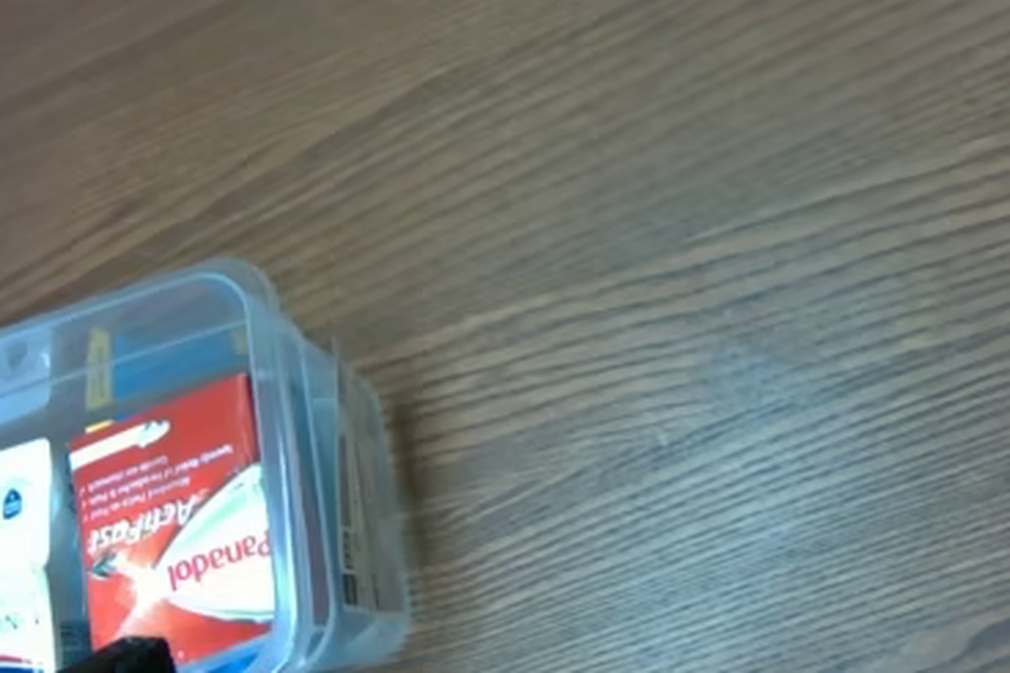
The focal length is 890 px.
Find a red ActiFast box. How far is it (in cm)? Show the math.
Pixel: (168, 473)
Edge pixels: (160, 406), (189, 662)
Size in the image = √((189 - 160)² + (662 - 406)²) = 258 px
True size ≈ 8.7 cm
Distance from the camera = focal length · true size / size in the image = 890 · 8.7 / 258 = 30.0 cm
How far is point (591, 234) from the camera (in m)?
0.364
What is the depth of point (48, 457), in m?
0.346
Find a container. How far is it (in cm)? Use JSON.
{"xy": [83, 366], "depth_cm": 32.6}
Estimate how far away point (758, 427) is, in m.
0.325
